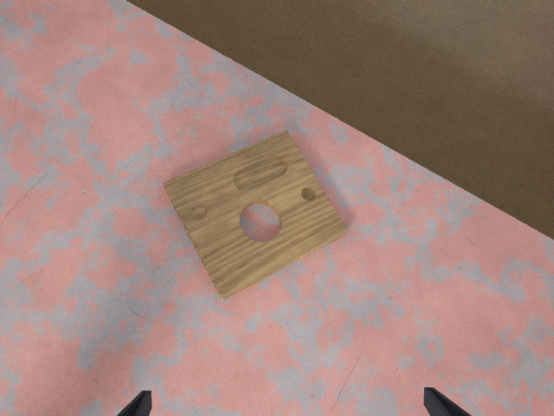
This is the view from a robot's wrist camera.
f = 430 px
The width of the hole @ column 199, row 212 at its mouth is 0.016 metres.
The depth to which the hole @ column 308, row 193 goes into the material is 0.006 metres.
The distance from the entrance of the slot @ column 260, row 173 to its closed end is 0.005 metres.
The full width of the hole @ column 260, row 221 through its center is 0.048 metres.
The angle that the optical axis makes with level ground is 68 deg.
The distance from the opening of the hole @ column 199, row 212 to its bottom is 0.003 metres.
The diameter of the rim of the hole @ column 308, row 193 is 0.017 metres.
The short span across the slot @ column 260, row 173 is 0.027 metres.
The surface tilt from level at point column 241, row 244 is 0 deg.
